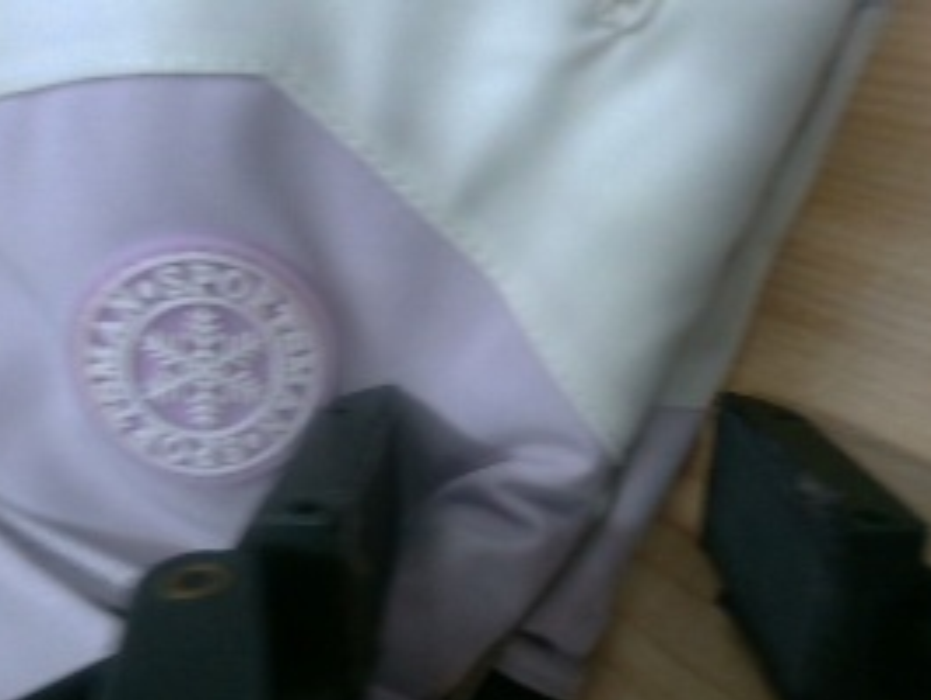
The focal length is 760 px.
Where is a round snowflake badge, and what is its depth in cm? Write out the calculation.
Position in the image: (204, 365)
Endpoints: (82, 362), (327, 362)
Span in the image = 327 − 82 = 245 px
Real span ≈ 3.0 cm
Distance from the camera = focal length × real span / span in the image = 760 × 3.0 / 245 = 9.3 cm
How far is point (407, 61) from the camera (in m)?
0.08
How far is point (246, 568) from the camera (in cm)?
6.8
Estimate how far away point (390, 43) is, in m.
0.08
